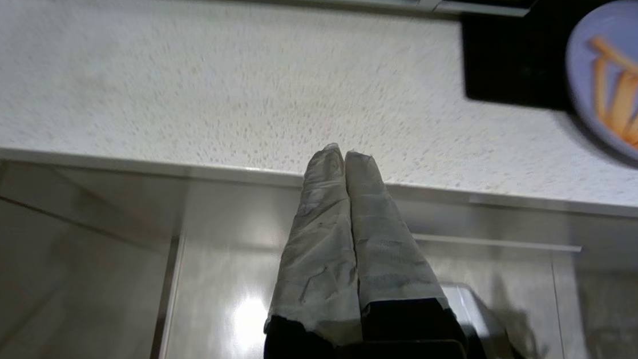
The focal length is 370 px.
<question>Between point 96,77 and point 628,279, which is at greater depth?</question>
<answer>Point 628,279.</answer>
<question>Between point 238,347 and the plate at 625,27, which is at greater depth?</question>
<answer>Point 238,347.</answer>
<question>Between point 197,167 and point 1,282, which is at greater depth?</question>
<answer>Point 1,282.</answer>
<question>Would point 322,61 be more than 0.2 metres from the camera in this shot?</question>
<answer>Yes.</answer>
<question>What's the z-distance of point 582,144 from the camera?</question>
<answer>0.390 metres.</answer>
